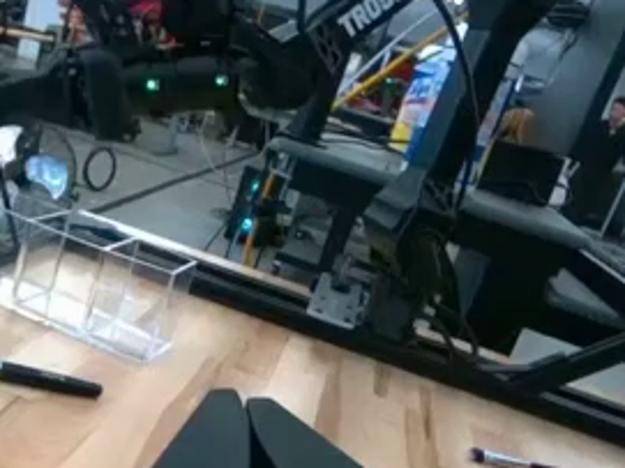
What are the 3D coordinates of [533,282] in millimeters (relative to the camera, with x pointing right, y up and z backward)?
(199, -46, -728)

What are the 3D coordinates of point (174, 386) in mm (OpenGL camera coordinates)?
(-77, -85, -407)

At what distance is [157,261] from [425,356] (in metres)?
0.21

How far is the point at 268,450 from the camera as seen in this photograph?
84mm

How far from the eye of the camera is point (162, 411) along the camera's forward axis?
1.247 feet

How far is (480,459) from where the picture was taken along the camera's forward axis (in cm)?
45.7

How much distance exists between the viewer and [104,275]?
50.6 centimetres

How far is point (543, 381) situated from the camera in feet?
1.93

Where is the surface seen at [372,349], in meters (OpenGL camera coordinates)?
(0.042, -0.085, -0.560)

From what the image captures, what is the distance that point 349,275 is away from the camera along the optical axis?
0.65 m

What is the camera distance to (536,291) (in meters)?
0.73

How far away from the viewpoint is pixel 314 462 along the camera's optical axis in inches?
3.20

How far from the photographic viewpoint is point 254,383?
442 mm
